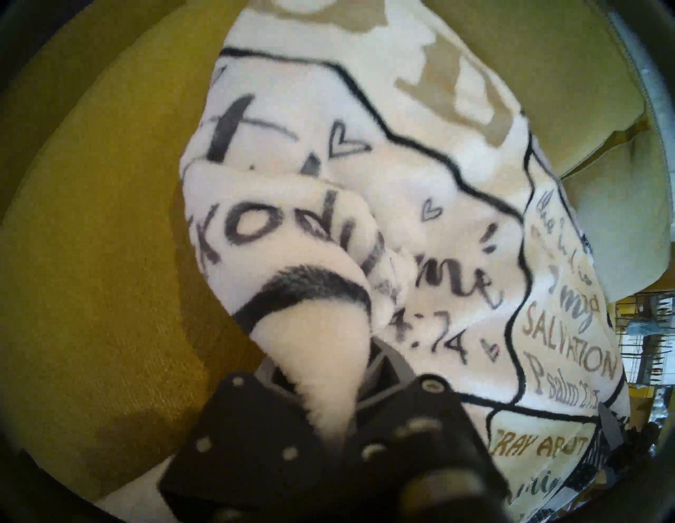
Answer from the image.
Is point (459, 213) nearer to the camera than point (190, 350), or the other way round?
=> point (190, 350)
How far is point (471, 172) from me, looking through this camera in millimetres? No need to be exact. Just the number.
=> 201
Which is farther from the spot the photo was taken from, point (189, 388) or point (312, 296)?
=> point (189, 388)
